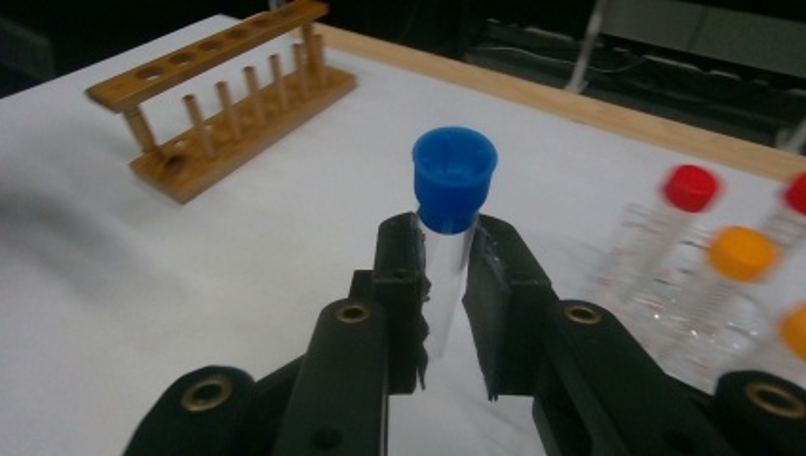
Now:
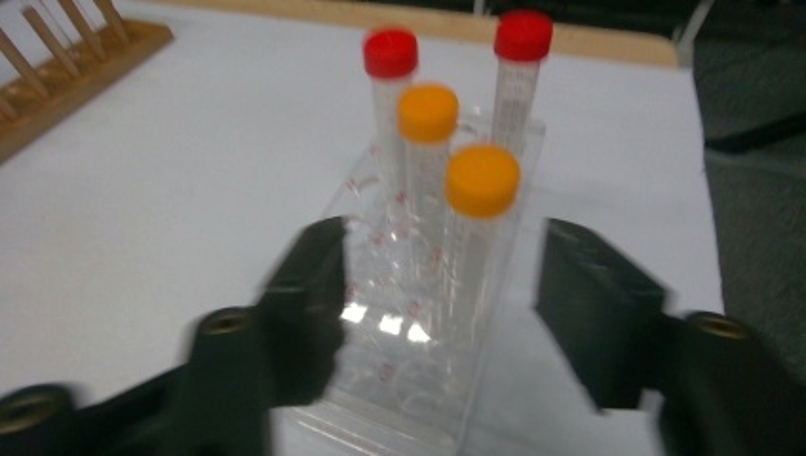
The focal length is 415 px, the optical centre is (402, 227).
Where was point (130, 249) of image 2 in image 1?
[339, 281]
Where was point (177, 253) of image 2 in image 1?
hidden
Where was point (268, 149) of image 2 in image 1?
hidden
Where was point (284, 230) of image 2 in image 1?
hidden
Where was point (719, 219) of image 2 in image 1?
out of view
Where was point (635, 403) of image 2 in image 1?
on the gripper
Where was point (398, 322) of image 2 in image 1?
hidden
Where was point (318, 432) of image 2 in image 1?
out of view
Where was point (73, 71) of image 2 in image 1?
[284, 106]
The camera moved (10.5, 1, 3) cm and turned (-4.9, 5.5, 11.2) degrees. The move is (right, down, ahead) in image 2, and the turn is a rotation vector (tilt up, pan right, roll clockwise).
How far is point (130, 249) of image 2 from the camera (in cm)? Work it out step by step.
In image 1: (339, 281)
Lens distortion: small
Corrected for the turn = (339, 281) rotated by (4.9, -5.5, -11.2) degrees = (307, 261)
Shift in x = 307 - 130 = 177 px
Pixels from centre = 307 - 402 = -95 px
Depth = (focal length * move right - pixels from centre * move ahead) / shift = (415 * 10.5 - (-95) * 3) / 177 = (4357.5 - (-285)) / 177 = 4642.5 / 177 = 26.2 cm
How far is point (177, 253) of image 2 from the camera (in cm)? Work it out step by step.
In image 1: hidden, so can't triangulate
Estimated depth ~ 25.3 cm
